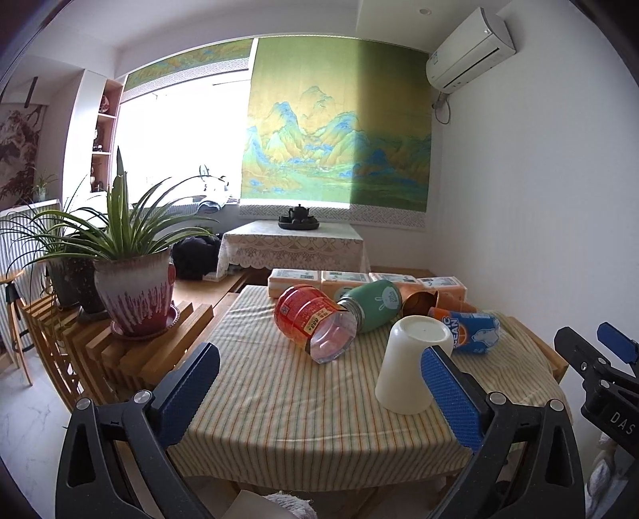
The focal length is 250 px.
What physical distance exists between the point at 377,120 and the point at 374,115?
0.154ft

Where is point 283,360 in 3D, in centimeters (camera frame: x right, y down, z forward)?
(-5.2, 12.2, 32.3)

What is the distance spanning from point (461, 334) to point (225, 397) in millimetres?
340

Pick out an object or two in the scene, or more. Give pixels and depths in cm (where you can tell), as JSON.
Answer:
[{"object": "striped tablecloth", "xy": [288, 399], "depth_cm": 25.3}, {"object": "potted plant", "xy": [132, 288], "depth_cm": 29.2}, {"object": "green flask", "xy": [371, 305], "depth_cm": 37.3}, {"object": "cream cup", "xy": [411, 359], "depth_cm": 22.0}, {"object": "blue-orange Arctic Ocean pack", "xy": [471, 329], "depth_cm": 32.4}, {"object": "red-labelled clear jar", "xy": [315, 319]}]

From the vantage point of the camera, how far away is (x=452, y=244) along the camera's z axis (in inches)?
61.28

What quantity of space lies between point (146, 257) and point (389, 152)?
5.904 feet

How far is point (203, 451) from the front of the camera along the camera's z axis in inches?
7.36

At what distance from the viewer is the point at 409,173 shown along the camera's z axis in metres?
1.711

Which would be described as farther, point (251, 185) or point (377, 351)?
point (251, 185)

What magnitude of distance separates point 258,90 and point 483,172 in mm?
1707

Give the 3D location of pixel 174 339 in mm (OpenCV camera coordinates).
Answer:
(-258, 118, 367)

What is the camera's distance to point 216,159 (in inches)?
91.07

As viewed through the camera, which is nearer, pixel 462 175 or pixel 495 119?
pixel 495 119

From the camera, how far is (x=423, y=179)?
172.0 centimetres

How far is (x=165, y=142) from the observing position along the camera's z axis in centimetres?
220.0

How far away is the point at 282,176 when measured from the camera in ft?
5.693

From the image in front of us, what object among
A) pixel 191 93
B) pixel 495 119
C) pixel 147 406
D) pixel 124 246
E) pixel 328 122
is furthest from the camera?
pixel 191 93

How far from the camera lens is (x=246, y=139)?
1632 millimetres
